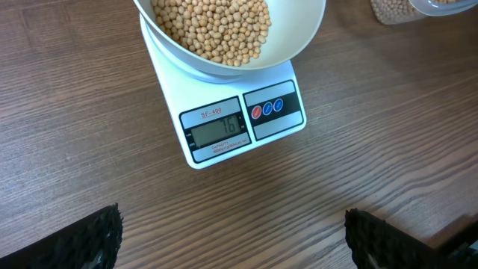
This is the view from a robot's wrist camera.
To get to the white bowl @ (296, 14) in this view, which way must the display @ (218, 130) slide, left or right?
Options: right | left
right
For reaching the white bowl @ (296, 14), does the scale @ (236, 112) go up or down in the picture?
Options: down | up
up
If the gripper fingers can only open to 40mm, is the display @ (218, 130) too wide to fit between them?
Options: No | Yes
No
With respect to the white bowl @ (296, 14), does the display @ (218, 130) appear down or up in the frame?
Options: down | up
down
